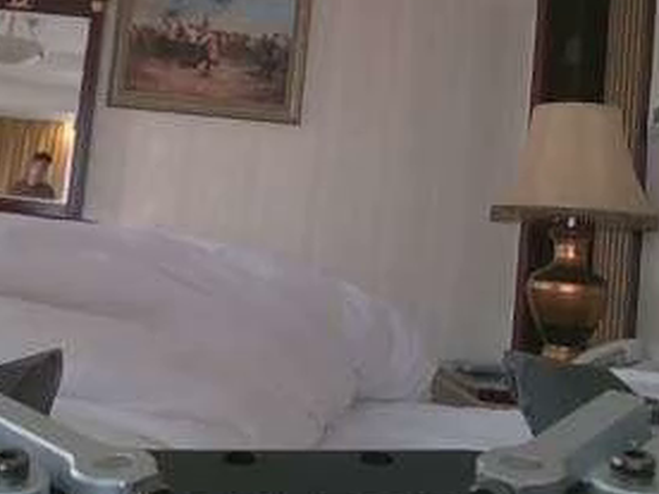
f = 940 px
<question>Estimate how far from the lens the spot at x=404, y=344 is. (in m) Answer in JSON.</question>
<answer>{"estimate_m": 1.651}</answer>
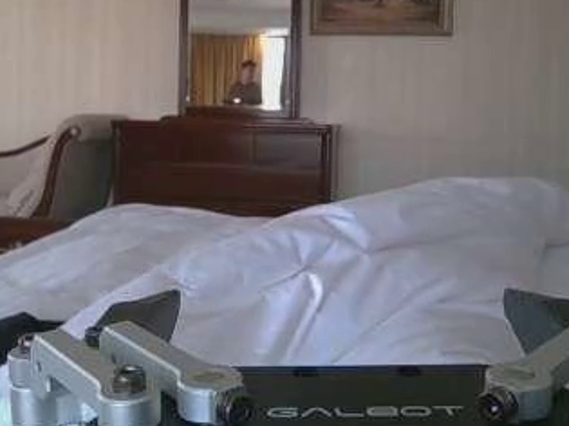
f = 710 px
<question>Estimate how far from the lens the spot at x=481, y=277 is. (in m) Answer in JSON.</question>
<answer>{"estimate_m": 0.974}</answer>
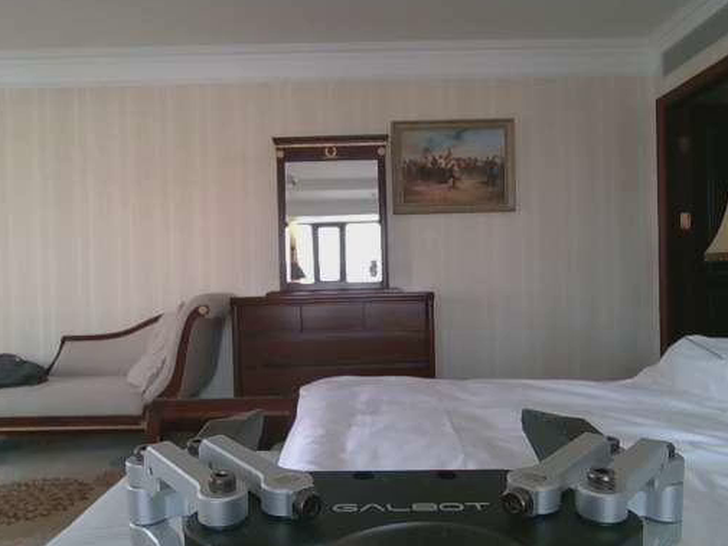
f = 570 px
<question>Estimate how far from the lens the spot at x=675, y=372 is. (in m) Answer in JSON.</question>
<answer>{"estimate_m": 1.632}</answer>
